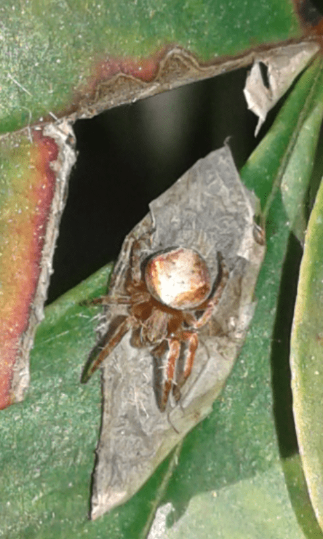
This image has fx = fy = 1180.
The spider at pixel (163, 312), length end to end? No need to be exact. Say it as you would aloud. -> Twelve millimetres.
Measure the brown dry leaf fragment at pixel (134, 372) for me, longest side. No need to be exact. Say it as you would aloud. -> Twenty-six millimetres.
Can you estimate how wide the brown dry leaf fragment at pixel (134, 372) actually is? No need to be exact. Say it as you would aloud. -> Nine millimetres.
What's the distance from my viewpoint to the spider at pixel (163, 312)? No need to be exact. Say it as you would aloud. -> Eighty-six millimetres.
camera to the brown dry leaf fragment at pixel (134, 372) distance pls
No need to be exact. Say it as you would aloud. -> Eighty-one millimetres.
